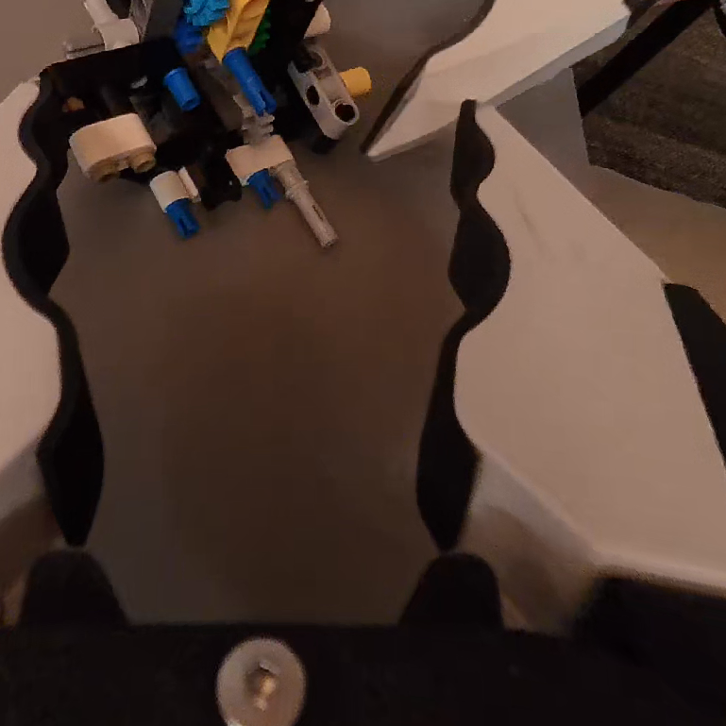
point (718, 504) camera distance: 7.5cm.
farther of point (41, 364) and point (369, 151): Point (369, 151).
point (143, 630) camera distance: 5.8cm.
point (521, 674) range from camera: 6.0cm.
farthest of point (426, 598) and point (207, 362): Point (207, 362).
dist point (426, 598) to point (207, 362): 11.7cm.
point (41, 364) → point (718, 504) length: 6.4cm.
